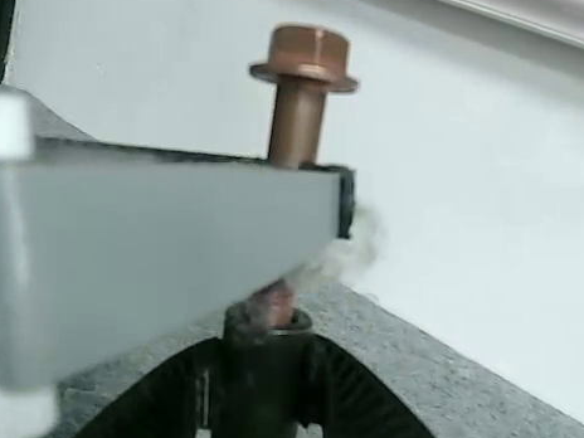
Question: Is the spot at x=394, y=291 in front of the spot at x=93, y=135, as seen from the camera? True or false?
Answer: true

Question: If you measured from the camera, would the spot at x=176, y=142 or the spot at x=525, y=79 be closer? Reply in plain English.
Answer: the spot at x=525, y=79

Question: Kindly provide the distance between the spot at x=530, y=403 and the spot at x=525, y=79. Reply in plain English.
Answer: Approximately 22.9 centimetres.

